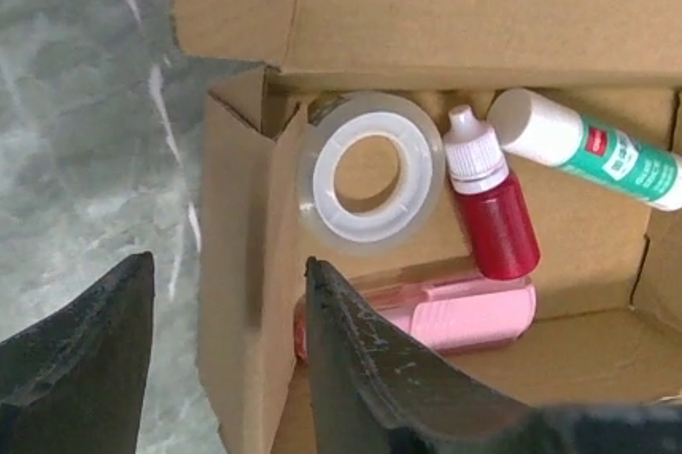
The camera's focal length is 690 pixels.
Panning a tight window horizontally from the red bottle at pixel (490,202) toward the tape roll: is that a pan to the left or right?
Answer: left
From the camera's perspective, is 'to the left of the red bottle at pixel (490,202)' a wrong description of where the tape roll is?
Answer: no
